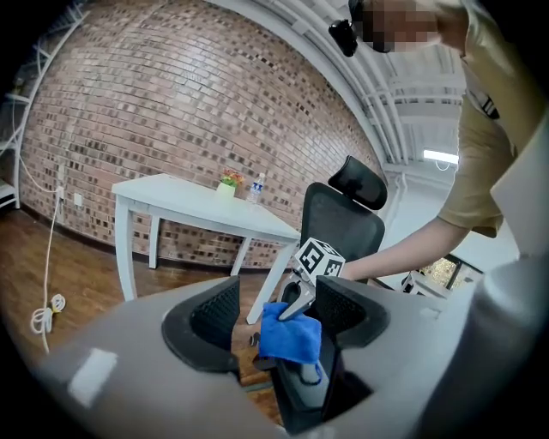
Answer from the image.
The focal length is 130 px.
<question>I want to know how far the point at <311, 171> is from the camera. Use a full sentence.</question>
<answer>From the lens, the point at <311, 171> is about 1.329 meters away.</answer>
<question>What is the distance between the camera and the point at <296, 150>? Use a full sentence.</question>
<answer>The photo places the point at <296, 150> at a depth of 1.156 meters.</answer>
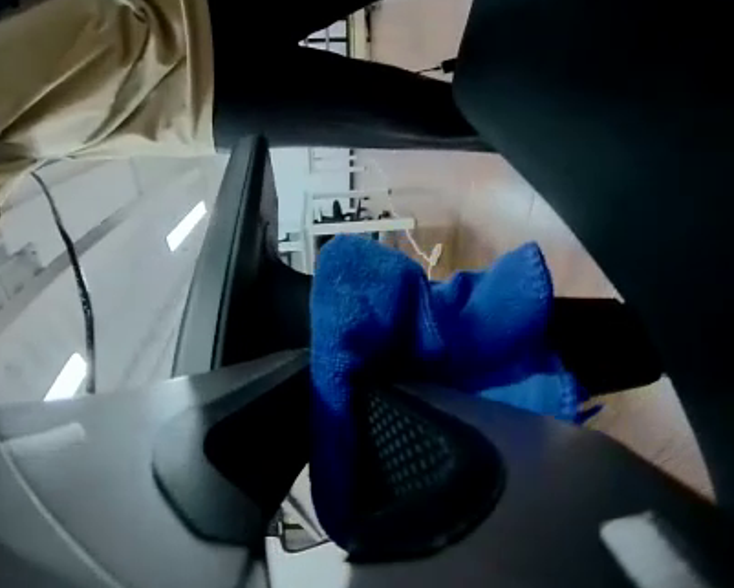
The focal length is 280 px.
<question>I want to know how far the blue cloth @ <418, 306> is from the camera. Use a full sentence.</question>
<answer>From the lens, the blue cloth @ <418, 306> is about 0.108 meters away.</answer>
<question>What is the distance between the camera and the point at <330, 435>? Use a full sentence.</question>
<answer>The photo places the point at <330, 435> at a depth of 0.099 meters.</answer>
